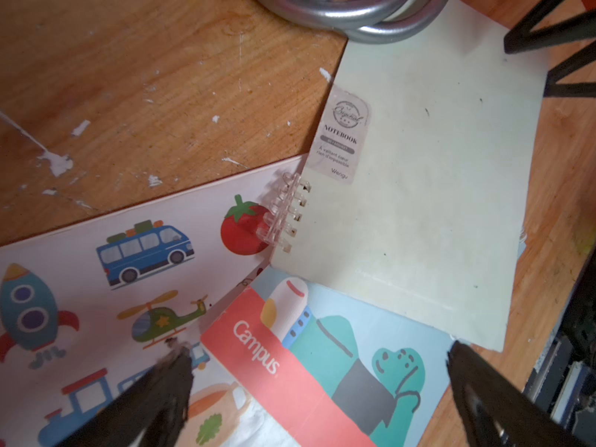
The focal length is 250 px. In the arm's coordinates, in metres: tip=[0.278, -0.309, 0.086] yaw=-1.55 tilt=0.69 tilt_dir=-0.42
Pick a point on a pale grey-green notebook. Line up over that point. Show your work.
Pale grey-green notebook: pixel (427, 185)
Where the gripper would land: (278, 321)
Gap right in the image ≈ 0.113 m
Gap up in the image ≈ 0.086 m
Image right, in the arm's axes = (cos(yaw), sin(yaw)) = (cos(-1.55), sin(-1.55)) = (0.021, -1.000)
Image up, in the arm's axes = (-sin(yaw), cos(yaw)) = (1.000, 0.021)
Move = gap right · image right + gap up · image up = 0.113 · (0.021, -1.000) + 0.086 · (1.000, 0.021) = (0.088, -0.111) m
New position = tip + move = (0.278, -0.309) + (0.088, -0.111) = (0.366, -0.420) m
Length of the move = √(0.088² + (-0.111)²) = 0.142 m
Lined up already (within 0.02 m)? 0.142 ≥ 0.02, so no
